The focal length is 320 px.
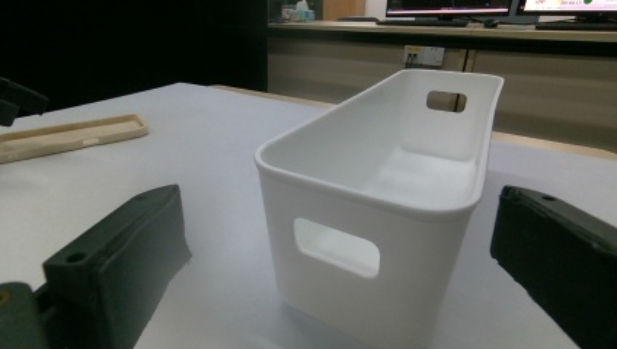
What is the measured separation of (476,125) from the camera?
0.337 meters

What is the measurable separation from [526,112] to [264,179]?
1.517m

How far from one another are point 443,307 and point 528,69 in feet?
4.628

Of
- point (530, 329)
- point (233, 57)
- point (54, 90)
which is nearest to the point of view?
point (530, 329)

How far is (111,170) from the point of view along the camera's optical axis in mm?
342

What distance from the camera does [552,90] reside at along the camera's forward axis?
48.69 inches

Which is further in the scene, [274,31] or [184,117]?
[274,31]

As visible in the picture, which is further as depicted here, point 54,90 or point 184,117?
point 54,90

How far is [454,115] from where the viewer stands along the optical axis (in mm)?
344

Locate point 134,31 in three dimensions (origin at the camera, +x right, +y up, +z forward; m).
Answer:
(-0.758, 0.623, 1.372)

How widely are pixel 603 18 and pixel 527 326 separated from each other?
170.8 cm

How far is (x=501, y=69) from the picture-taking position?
1.295 metres

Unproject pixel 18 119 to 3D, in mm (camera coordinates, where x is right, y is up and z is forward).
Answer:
(-459, 85, 498)

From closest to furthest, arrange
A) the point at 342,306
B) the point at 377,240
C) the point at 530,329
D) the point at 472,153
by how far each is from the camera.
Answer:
1. the point at 377,240
2. the point at 342,306
3. the point at 530,329
4. the point at 472,153

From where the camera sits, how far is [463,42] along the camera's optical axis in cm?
102.4

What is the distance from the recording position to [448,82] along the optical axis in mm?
330

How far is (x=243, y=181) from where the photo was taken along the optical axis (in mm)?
322

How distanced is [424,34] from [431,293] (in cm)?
113.7

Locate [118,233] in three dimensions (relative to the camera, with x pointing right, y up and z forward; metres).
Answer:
(-0.038, -0.012, 0.063)

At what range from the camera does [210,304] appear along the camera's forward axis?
0.190 m

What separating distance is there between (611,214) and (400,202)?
0.915 ft

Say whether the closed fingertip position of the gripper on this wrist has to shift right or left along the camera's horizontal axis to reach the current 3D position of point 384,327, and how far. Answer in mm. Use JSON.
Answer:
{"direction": "right", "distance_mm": 27}

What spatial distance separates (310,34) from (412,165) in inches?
43.83

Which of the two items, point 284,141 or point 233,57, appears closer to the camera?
point 284,141

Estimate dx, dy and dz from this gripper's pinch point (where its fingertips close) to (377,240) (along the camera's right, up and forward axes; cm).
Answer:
(1.8, -2.0, 1.1)

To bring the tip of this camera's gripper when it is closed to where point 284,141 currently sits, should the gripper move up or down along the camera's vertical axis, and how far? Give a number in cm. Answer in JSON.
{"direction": "up", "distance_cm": 2.3}

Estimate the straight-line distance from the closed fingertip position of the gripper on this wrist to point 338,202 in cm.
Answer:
1.3
